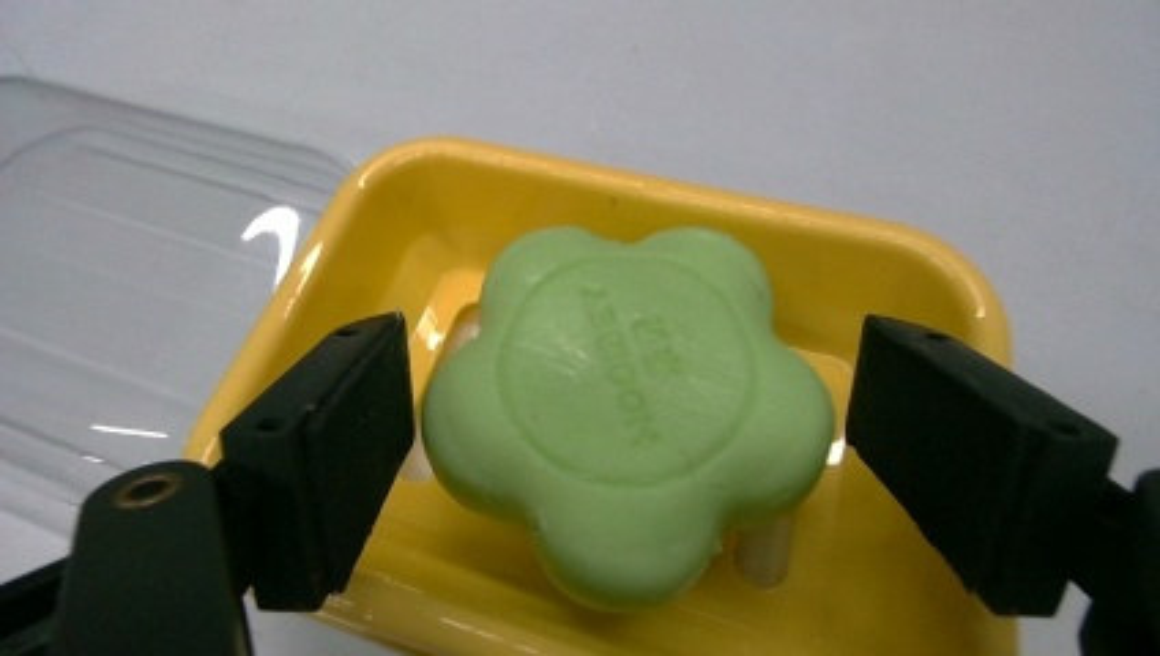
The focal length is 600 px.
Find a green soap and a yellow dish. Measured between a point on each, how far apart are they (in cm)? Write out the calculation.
Green soap: pixel (630, 416), depth ≈ 8.6 cm
Yellow dish: pixel (450, 594), depth ≈ 9.2 cm
Difference in the image plane ≈ 4.0 cm
Depth difference = 9.2 - 8.6 = 0.6 cm
Distance = sqrt(difference in the image plane^2 + depth difference^2) = sqrt(4.0^2 + 0.6^2) = 4.0 cm
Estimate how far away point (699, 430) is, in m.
0.09
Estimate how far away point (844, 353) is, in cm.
12.7
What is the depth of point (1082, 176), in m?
0.16
